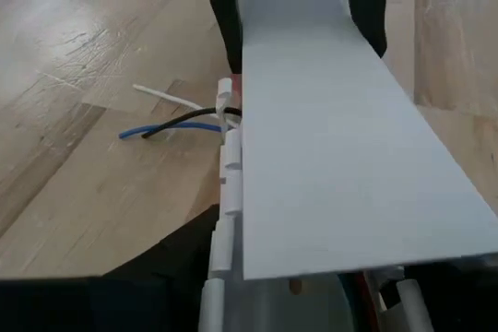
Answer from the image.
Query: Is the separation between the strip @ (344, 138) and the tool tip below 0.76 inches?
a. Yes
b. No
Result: b.
